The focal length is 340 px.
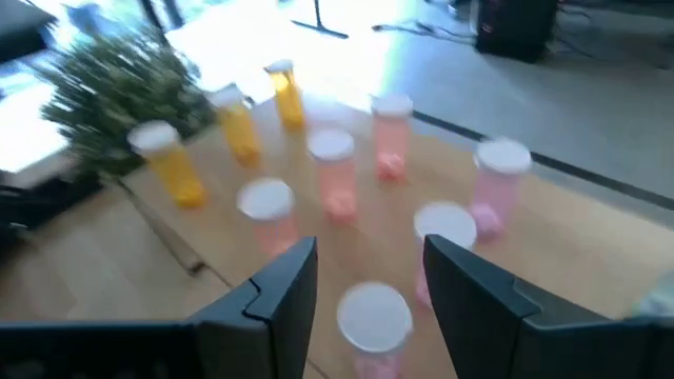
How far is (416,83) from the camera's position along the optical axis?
2.28 m

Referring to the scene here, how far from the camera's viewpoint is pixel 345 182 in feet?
0.69

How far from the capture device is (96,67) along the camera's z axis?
0.34 metres

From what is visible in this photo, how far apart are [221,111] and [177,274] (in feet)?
0.78

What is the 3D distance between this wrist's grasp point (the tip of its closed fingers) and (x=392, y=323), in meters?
0.03

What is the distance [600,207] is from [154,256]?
17.80 inches

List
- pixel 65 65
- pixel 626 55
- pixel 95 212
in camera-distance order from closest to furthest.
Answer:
pixel 65 65 < pixel 95 212 < pixel 626 55

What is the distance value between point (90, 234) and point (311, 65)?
2367mm

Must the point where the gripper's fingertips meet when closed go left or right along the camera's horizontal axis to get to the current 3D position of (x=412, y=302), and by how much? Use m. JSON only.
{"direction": "right", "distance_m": 0.028}

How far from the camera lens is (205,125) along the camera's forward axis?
373 mm

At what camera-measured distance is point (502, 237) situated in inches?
8.53

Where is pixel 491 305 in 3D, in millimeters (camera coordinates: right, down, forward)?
(29, 23, 68)

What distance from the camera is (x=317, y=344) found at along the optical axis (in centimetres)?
18.0

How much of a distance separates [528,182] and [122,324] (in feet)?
0.86

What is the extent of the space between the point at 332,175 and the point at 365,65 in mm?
2491

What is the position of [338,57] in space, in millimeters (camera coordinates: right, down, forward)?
(-43, -1031, 2647)

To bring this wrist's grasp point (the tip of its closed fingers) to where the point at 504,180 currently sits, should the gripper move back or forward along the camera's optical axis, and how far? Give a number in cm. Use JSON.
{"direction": "forward", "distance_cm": 6.7}

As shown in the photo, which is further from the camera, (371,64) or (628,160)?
(371,64)

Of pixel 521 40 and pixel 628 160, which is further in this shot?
pixel 521 40

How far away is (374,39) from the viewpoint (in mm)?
2818

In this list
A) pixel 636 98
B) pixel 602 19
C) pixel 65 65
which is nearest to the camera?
pixel 65 65

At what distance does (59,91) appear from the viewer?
34.1 cm

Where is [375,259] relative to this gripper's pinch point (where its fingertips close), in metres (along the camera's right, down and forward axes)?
(0.009, 0.025, 0.105)

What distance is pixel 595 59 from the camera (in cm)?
230.8

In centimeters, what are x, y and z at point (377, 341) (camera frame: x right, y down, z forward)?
(1.2, 5.3, 11.8)

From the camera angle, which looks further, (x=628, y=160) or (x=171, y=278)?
(x=628, y=160)

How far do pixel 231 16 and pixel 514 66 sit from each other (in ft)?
8.95
